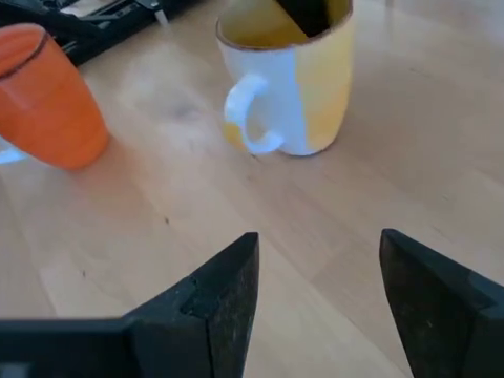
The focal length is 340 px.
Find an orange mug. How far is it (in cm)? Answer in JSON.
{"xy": [21, 93], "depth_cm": 24.0}
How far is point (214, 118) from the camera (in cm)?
32.4
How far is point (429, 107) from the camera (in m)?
0.284
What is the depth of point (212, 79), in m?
0.361
